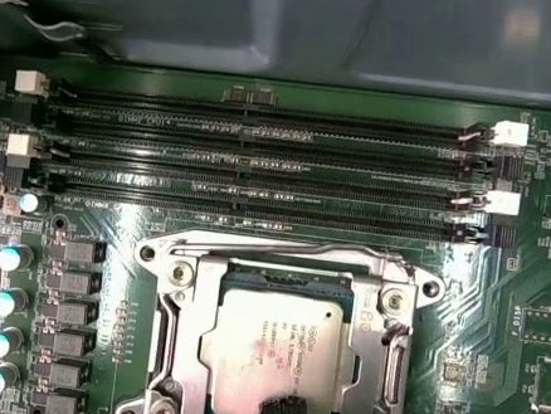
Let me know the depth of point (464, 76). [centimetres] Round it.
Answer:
Looks like 15 cm.
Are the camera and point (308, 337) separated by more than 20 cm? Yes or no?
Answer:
No.
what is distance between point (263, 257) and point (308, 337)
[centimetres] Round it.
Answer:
Roughly 3 cm.
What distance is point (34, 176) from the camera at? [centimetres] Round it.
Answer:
Approximately 15 cm.
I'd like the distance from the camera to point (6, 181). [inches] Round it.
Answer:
6 in, roughly.
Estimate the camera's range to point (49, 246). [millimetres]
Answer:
Maybe 165 mm.
